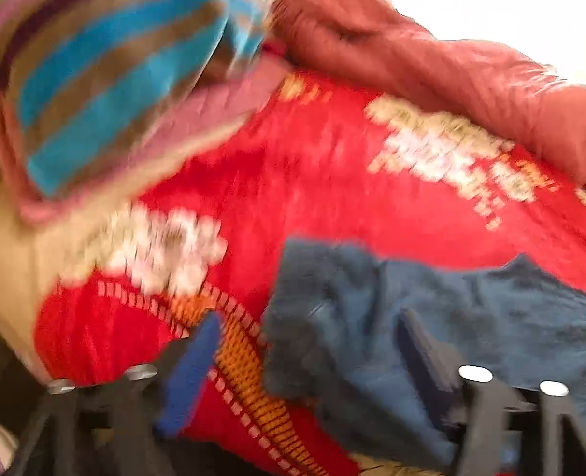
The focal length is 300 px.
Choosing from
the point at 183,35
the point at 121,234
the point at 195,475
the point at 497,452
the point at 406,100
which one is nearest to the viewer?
the point at 497,452

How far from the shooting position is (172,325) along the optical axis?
204mm

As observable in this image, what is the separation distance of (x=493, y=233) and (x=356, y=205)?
0.187 m

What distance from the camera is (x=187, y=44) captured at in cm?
33.8

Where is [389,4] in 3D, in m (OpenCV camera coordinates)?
(0.266, -0.668, 0.622)

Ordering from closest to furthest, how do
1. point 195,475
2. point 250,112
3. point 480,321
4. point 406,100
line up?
point 195,475, point 480,321, point 250,112, point 406,100

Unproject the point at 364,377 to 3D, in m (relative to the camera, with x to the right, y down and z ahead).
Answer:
(0.037, 0.074, 0.142)

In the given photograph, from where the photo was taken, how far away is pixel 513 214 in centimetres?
36.2

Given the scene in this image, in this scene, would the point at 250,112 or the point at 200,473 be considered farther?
the point at 250,112

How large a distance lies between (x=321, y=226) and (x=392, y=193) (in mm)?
116

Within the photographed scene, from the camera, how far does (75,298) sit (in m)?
0.201

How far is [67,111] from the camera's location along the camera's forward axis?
256mm

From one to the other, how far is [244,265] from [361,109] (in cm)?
44.6

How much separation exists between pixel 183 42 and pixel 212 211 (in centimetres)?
26.0

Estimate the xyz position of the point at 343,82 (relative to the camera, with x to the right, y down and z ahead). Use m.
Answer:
(0.124, -0.391, 0.669)

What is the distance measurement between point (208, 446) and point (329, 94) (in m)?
0.627

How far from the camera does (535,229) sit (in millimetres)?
346

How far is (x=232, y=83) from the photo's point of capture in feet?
1.665

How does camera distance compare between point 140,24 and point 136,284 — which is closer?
point 136,284

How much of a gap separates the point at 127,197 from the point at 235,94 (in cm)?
31.6

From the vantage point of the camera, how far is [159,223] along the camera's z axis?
28.1cm

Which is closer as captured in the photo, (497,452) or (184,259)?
(497,452)

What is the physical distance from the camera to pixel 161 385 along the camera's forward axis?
2.69 inches
